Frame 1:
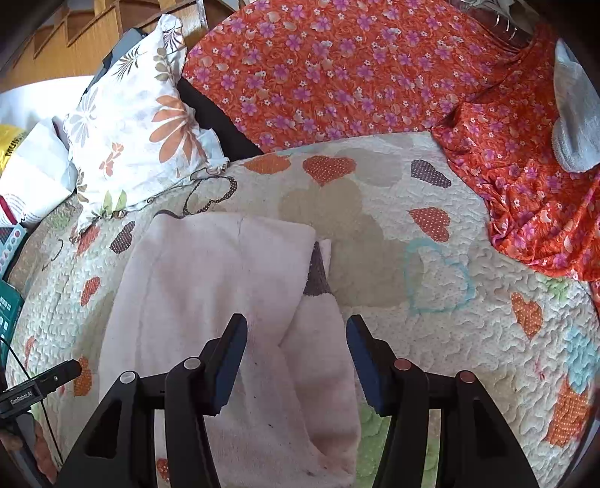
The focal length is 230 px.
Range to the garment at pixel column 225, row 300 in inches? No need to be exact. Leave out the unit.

7

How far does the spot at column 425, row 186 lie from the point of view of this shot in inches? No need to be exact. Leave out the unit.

12

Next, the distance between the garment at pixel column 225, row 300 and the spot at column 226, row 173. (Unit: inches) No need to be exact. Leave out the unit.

12

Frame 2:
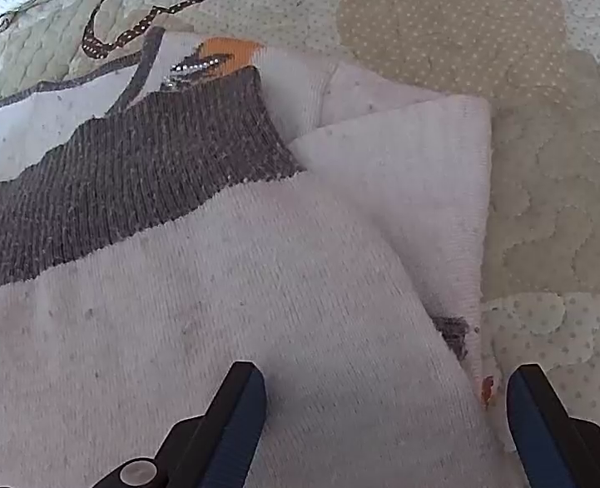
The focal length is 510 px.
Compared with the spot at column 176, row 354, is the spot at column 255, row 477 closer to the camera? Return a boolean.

True

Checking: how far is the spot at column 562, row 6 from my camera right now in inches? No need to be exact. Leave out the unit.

8

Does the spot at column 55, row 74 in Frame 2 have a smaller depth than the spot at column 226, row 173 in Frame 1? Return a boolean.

True

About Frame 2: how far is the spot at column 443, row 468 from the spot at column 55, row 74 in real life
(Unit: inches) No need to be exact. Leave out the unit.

12

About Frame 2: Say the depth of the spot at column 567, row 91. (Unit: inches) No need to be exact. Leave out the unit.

7

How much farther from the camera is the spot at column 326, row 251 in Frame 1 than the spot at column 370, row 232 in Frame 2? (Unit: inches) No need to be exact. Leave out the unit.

4

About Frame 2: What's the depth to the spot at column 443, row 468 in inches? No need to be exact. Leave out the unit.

4

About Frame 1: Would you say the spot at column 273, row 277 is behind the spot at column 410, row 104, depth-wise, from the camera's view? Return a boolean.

False

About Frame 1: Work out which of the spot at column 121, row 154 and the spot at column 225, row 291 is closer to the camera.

spot at column 225, row 291

